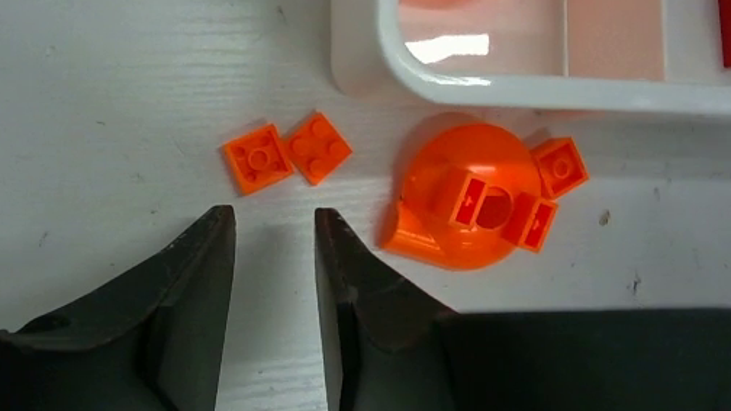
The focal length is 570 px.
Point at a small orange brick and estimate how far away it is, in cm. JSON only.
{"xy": [257, 157], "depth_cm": 16.3}
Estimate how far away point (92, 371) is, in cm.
5.3
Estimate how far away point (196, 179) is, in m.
0.16
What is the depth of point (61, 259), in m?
0.15
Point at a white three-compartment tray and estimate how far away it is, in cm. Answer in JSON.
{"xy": [608, 26], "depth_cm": 16.9}
